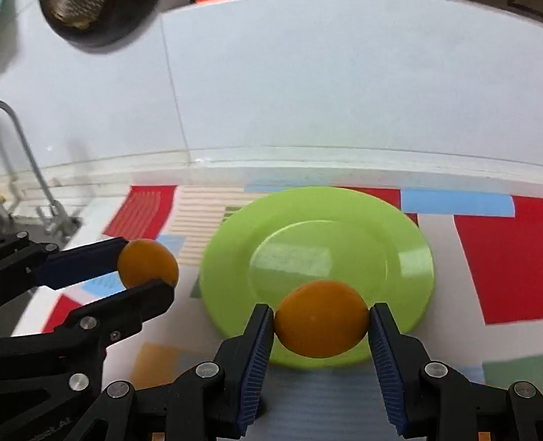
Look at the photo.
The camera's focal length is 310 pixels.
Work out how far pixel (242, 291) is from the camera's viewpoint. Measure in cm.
It's roughly 27.6 cm from the lens.
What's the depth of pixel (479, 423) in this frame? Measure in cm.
About 5.2 cm from the camera.
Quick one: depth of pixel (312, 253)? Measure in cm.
Estimated at 30.4 cm.
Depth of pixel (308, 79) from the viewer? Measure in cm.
It's about 30.8 cm away.
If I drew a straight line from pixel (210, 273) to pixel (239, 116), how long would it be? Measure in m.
The distance is about 0.187 m.
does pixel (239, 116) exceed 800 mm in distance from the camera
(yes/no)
no
